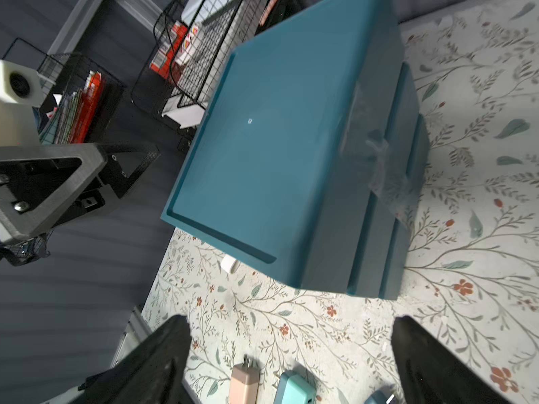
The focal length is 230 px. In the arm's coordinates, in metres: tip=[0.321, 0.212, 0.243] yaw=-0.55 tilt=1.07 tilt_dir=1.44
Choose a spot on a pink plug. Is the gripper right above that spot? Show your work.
Pink plug: at (244, 383)
Where the gripper would land: (415, 324)
Offset right in the image: about -0.245 m
Offset up in the image: about -0.076 m
Image right, in the arm's axes = (cos(yaw), sin(yaw)) = (cos(-0.55), sin(-0.55)) = (0.853, -0.523)
Image up, in the arm's axes = (-sin(yaw), cos(yaw)) = (0.523, 0.853)
Move = offset right * image right + offset up * image up = -0.245 * (0.853, -0.523) + (-0.076) * (0.523, 0.853) = (-0.249, 0.063) m
Goal = tip + move = (0.321, 0.212) + (-0.249, 0.063) = (0.072, 0.275) m
Length of the move = sqrt((-0.249)^2 + 0.063^2) = 0.257 m
Lined up (within 0.02 m)? 0.257 >= 0.02, so no
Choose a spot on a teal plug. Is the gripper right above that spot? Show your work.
Teal plug: at (294, 388)
Where the gripper would land: (415, 324)
Offset right in the image: about -0.154 m
Offset up in the image: about -0.071 m
Image right, in the arm's axes = (cos(yaw), sin(yaw)) = (cos(-0.55), sin(-0.55)) = (0.853, -0.523)
Image up, in the arm's axes = (-sin(yaw), cos(yaw)) = (0.523, 0.853)
Move = offset right * image right + offset up * image up = -0.154 * (0.853, -0.523) + (-0.071) * (0.523, 0.853) = (-0.168, 0.020) m
Goal = tip + move = (0.321, 0.212) + (-0.168, 0.020) = (0.153, 0.232) m
Length of the move = sqrt((-0.168)^2 + 0.020^2) = 0.169 m
Lined up (within 0.02 m)? 0.169 >= 0.02, so no
